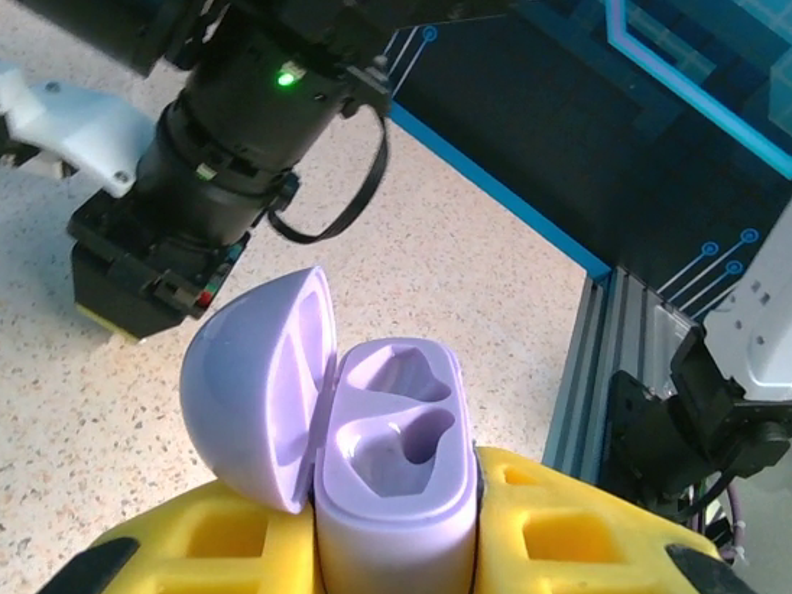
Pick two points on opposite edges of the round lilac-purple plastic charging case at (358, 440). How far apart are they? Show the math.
Actual size ~ 4.6 cm
Endpoints: (233, 301), (471, 566)
Size in the image = sqrt((471 - 233)**2 + (566 - 301)**2) = 356 px
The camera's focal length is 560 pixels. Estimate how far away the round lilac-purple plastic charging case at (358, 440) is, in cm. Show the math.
Depth = focal length * actual size / size in the image = 560 * 4.6 / 356 = 7.2 cm
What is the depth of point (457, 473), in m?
0.068
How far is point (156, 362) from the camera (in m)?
0.322
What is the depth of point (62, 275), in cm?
33.0
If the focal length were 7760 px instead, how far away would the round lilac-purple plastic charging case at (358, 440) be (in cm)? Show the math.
Depth = focal length * actual size / size in the image = 7760 * 4.6 / 356 = 100.3 cm
